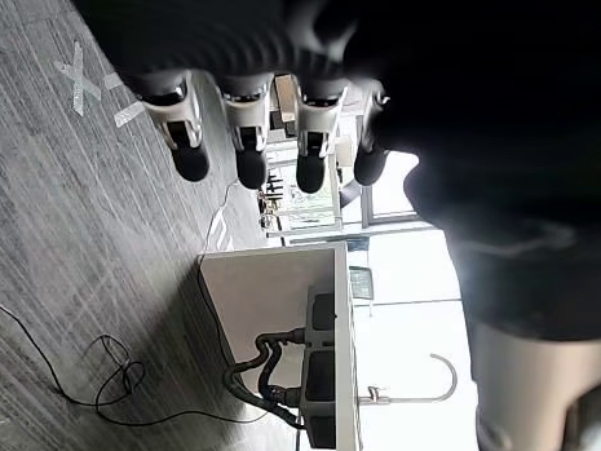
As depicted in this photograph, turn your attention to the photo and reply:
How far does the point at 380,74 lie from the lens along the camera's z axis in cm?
7.2

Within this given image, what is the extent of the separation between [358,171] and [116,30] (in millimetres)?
95

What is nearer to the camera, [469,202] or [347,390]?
[469,202]

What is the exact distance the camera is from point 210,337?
5.974 feet

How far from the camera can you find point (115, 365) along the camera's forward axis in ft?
3.83

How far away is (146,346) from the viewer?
1.33 metres

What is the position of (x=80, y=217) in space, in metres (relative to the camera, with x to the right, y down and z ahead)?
(-0.597, -0.018, 1.109)

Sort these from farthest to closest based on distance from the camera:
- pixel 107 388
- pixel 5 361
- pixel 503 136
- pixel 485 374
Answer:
pixel 107 388 > pixel 5 361 > pixel 485 374 > pixel 503 136

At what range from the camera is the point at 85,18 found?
88mm

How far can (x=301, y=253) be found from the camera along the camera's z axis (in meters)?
1.88

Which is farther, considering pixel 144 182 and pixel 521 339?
pixel 144 182

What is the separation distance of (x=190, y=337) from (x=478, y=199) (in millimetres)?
1725

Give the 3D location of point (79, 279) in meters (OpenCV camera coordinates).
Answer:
(-0.588, 0.147, 1.071)

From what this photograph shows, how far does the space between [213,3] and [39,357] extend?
1.08m

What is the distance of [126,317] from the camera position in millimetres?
1244

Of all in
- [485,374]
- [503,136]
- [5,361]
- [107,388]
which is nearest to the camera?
[503,136]

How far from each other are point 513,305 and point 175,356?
159.7 centimetres

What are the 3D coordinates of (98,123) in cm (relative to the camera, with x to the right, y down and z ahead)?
(-59.9, -29.8, 123.9)

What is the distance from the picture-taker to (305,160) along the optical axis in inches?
6.68

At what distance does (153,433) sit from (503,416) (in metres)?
1.49

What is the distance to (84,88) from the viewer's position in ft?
3.93

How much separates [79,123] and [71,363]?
2.127 feet
